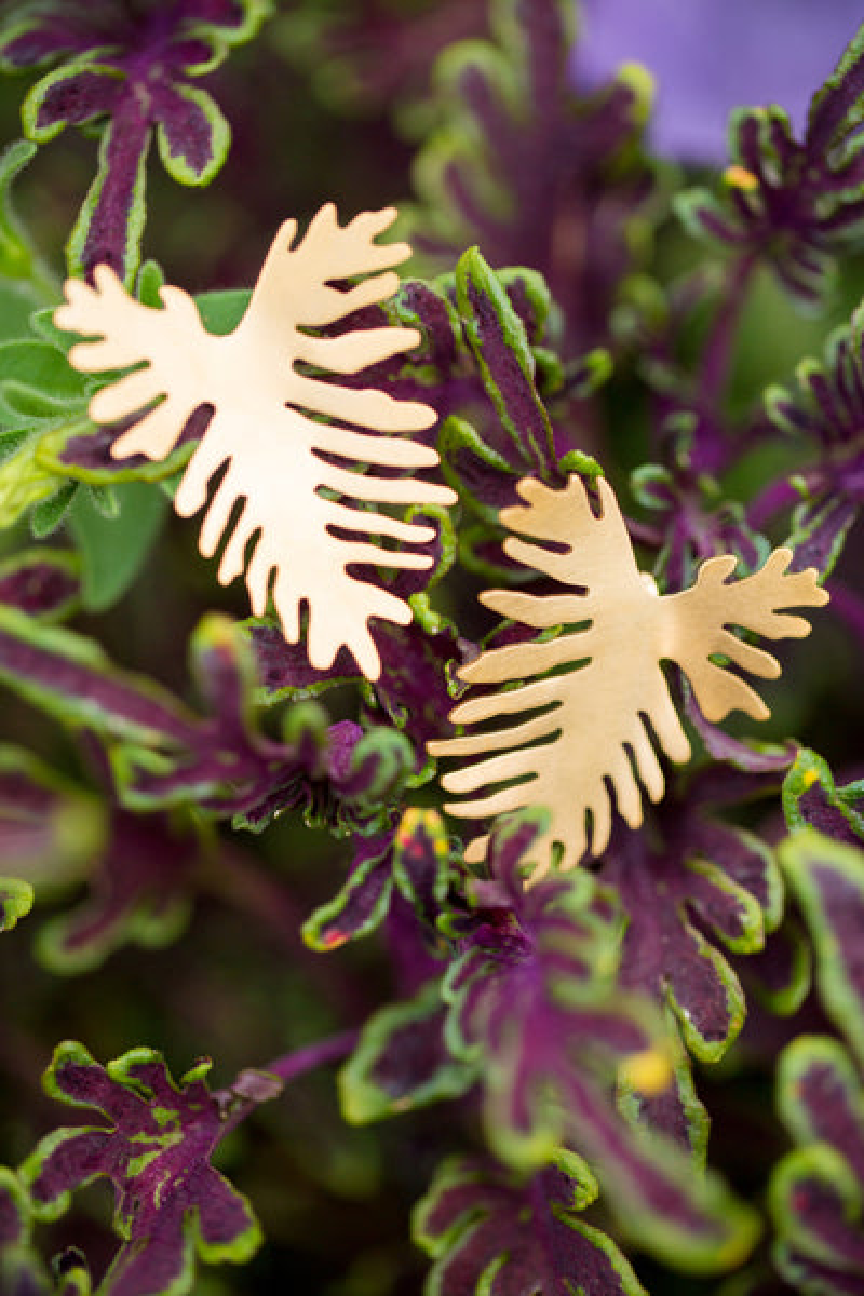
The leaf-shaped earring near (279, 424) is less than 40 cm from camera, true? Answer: yes
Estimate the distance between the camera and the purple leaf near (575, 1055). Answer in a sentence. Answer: Seen from the camera, the purple leaf near (575, 1055) lies at a depth of 18.7 cm.
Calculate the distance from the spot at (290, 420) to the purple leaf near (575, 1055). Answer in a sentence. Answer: The 3D distance between the spot at (290, 420) and the purple leaf near (575, 1055) comes to 7.4 cm.
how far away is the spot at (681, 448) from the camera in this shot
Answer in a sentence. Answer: The z-distance from the camera to the spot at (681, 448) is 25.9 cm.
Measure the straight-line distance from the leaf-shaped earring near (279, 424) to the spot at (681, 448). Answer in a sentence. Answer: The straight-line distance between the leaf-shaped earring near (279, 424) and the spot at (681, 448) is 6.5 cm.
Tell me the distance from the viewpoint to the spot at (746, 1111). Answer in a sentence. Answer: The range from the camera to the spot at (746, 1111) is 27.3 cm.
